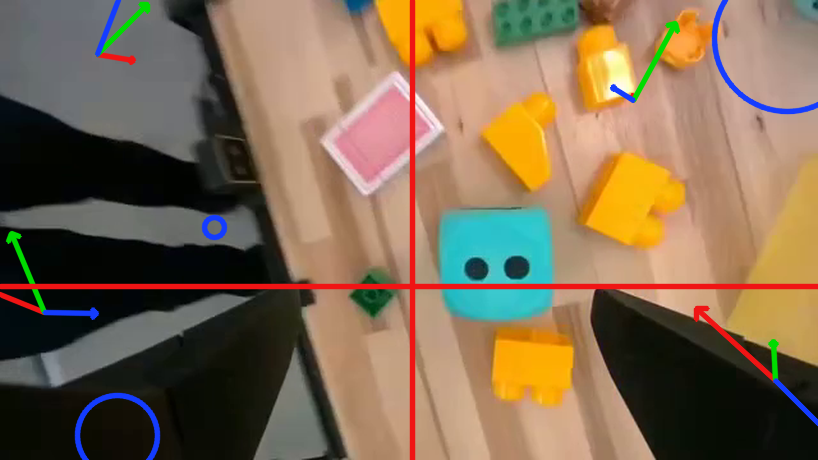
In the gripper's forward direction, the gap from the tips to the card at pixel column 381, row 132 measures 274 millimetres.
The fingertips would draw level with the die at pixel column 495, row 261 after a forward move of 173 millimetres.
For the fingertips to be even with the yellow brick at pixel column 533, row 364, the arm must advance 189 millimetres.
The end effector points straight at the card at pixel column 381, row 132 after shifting 36 millimetres to the left and 10 millimetres up.
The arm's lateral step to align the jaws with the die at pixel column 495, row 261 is 50 millimetres to the right.
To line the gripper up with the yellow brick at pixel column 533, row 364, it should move 92 millimetres to the right and 169 millimetres down.
